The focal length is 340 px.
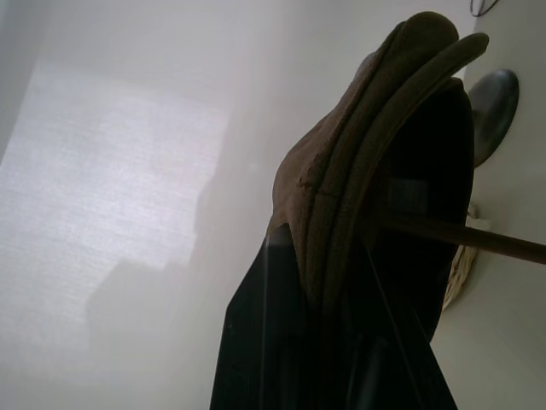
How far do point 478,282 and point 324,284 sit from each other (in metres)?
0.42

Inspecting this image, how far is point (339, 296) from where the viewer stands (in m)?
0.07

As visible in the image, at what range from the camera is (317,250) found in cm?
6.6

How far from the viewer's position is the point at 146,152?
1.992ft

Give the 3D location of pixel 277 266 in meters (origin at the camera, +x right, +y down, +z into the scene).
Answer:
(0.001, 0.012, 0.069)

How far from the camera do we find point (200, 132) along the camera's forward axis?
0.63 metres

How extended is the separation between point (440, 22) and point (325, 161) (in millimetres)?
52

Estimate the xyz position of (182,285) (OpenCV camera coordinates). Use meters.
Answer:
(-0.163, 0.142, 0.615)

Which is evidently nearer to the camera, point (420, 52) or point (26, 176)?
point (420, 52)

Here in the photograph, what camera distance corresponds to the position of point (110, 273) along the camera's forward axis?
606 millimetres

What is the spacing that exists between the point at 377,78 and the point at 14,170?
2.299 feet

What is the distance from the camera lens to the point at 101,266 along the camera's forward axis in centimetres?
60.1

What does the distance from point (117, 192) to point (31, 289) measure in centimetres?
22.8

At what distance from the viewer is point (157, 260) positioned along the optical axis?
612mm

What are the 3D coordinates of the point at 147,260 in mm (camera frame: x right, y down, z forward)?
(-225, 97, 611)

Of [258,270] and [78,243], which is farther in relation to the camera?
[78,243]

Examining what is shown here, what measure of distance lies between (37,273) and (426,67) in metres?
0.69

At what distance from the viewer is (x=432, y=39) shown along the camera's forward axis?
0.08 metres

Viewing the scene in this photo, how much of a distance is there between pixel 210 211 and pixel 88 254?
0.739 ft

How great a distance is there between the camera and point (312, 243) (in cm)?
6.7

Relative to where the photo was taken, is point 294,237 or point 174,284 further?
point 174,284
